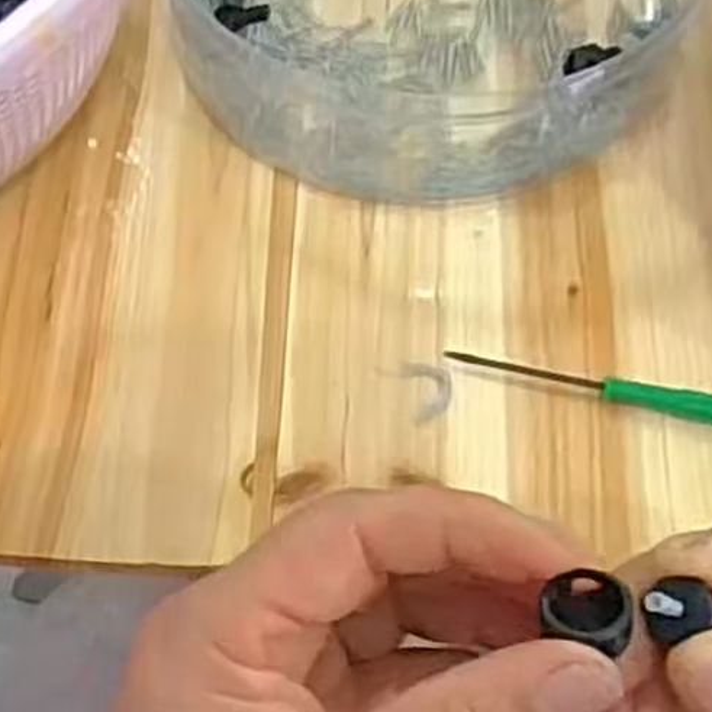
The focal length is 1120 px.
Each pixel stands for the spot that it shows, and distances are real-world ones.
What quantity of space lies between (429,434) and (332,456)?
0.032 meters

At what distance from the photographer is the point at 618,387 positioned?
366 mm

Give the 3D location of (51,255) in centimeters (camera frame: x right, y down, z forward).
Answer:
(-10.8, -3.6, 39.1)

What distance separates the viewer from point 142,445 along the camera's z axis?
14.13 inches

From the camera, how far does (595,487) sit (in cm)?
35.6

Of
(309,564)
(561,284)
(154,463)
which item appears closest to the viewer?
(309,564)

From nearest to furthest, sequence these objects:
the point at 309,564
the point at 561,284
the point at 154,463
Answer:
1. the point at 309,564
2. the point at 154,463
3. the point at 561,284

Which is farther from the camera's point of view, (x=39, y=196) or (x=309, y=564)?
(x=39, y=196)

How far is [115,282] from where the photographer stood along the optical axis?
387 mm

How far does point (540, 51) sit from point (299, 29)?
0.298ft

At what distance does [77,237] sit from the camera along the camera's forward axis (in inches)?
15.53

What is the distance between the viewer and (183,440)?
360mm

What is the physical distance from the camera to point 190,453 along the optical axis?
35.8 cm

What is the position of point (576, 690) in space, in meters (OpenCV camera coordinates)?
(0.039, 0.060, 0.207)

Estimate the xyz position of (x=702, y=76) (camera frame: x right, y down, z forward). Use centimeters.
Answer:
(12.8, -10.5, 43.9)

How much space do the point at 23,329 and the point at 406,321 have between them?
5.14 inches

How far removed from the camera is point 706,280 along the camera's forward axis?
0.394 meters

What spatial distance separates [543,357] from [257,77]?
0.490 feet

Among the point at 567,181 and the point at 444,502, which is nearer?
the point at 444,502

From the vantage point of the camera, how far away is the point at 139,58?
1.430 ft

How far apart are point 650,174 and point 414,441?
13.4 centimetres

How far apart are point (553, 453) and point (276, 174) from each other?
14.1 centimetres

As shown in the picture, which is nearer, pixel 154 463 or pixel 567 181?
pixel 154 463
